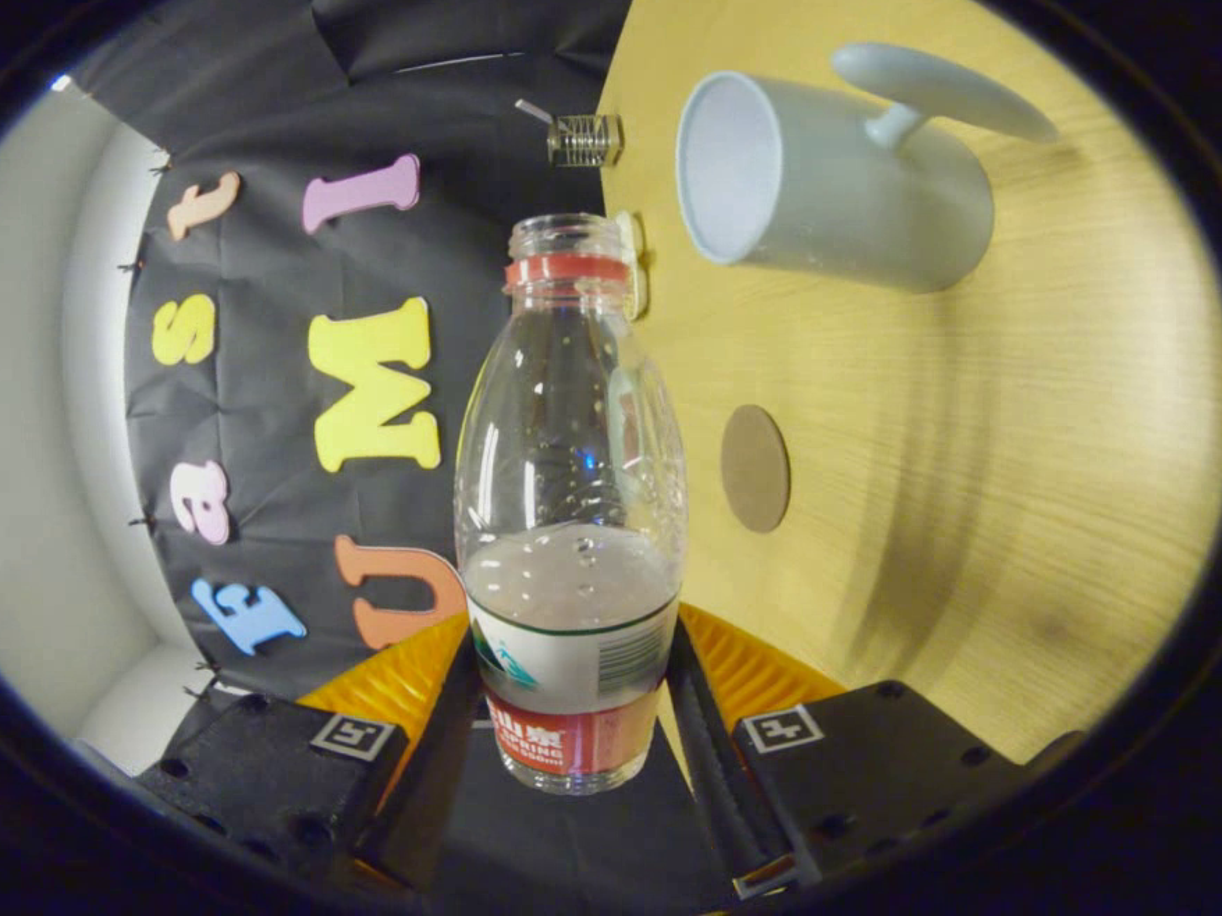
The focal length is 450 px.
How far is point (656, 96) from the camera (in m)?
0.34
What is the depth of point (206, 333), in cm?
74.2
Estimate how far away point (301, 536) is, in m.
0.78
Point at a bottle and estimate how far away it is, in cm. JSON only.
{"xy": [571, 458], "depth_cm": 9.5}
